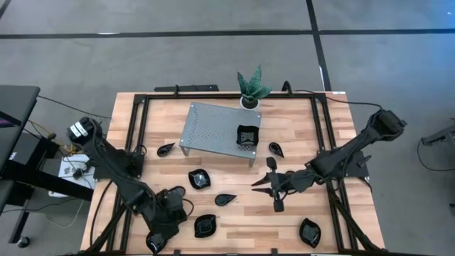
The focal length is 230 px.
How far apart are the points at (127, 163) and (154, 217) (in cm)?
33.8
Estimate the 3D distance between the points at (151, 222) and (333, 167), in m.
0.582
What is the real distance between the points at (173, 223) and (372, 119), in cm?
72.6
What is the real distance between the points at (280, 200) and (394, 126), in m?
0.416
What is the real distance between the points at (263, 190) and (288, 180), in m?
0.095
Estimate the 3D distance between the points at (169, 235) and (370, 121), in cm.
73.9
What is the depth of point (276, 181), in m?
0.723
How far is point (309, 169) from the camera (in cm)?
73.3
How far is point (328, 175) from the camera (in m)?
0.729
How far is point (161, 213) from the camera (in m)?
0.693
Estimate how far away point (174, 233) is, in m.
0.747
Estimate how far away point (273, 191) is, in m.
0.787
